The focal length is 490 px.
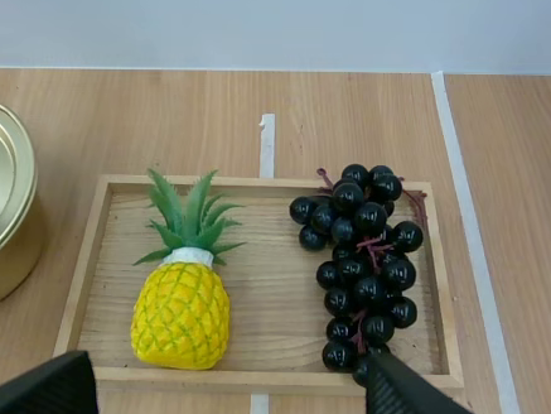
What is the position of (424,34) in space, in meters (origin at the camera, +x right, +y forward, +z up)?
(0.135, 0.448, 0.155)

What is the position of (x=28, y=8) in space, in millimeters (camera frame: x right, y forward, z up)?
(-214, 438, 172)

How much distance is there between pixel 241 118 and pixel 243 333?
208mm

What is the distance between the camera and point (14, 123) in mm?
352

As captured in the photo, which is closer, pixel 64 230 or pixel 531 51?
pixel 64 230

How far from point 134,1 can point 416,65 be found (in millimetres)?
263

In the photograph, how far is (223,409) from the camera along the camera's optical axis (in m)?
0.310

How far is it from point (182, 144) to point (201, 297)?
0.187 m

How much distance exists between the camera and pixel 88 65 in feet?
1.606

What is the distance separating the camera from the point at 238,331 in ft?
1.086

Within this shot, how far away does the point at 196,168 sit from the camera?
420mm

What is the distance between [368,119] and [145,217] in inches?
8.52

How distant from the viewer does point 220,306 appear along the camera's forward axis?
29.6cm

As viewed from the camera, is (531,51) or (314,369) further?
(531,51)

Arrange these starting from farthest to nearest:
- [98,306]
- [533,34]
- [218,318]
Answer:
[533,34] > [98,306] > [218,318]

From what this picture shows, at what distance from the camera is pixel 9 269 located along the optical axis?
33.2cm

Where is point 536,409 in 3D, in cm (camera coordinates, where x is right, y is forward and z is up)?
(17.2, 30.6, -13.3)

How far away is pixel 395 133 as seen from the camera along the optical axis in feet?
1.442

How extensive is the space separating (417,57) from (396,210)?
6.78 inches

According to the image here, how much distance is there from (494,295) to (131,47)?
38.5 cm

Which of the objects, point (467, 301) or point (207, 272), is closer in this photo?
point (207, 272)

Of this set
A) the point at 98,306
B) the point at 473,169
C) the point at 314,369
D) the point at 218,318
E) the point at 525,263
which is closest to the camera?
the point at 218,318

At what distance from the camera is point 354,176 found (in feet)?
1.163
